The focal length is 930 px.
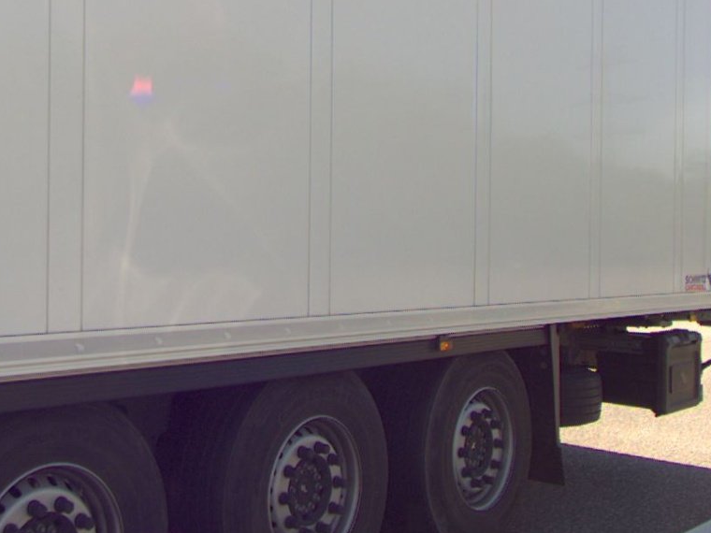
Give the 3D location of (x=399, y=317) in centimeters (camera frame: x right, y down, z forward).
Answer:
(16, 20, 397)

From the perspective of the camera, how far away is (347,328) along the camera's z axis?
12.8 ft

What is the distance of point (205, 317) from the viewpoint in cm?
312

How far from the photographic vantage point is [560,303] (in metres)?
5.17

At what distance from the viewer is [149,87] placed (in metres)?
2.97

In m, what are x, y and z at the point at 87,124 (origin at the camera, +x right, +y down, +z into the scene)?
(-0.81, -0.42, 2.73)

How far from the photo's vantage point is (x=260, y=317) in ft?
11.0

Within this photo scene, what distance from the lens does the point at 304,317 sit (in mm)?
3416

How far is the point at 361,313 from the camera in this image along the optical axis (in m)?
3.69

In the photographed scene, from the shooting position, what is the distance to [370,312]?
3734 millimetres

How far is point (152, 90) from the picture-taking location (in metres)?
2.98
